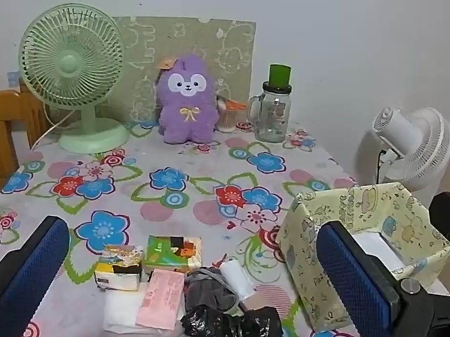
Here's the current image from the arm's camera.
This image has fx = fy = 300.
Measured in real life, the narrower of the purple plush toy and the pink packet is the pink packet.
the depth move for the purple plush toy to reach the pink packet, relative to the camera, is closer
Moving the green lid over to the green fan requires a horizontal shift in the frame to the left.
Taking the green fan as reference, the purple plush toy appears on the right side in the photo.
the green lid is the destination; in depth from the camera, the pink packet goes farther
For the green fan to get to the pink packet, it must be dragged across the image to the right.
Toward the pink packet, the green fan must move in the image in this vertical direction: down.
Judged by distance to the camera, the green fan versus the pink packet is farther.
